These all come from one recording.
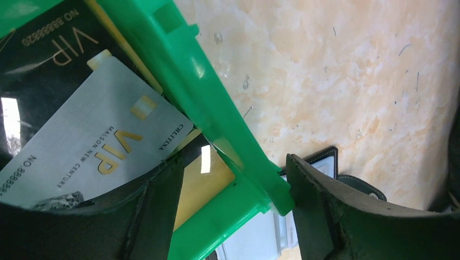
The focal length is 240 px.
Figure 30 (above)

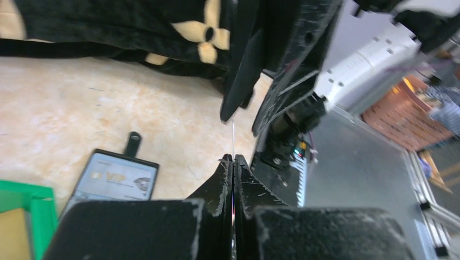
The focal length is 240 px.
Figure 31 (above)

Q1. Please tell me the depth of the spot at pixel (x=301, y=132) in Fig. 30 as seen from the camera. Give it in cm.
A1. 21.7 cm

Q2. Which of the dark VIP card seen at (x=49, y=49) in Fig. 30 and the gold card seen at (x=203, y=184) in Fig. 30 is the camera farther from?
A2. The gold card

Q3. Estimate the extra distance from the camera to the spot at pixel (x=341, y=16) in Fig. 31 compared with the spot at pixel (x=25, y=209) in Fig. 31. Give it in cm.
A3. 37.3 cm

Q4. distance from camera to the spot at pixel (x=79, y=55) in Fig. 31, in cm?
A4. 45.3 cm

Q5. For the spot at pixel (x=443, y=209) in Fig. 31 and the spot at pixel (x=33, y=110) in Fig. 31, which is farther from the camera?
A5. The spot at pixel (x=443, y=209) in Fig. 31

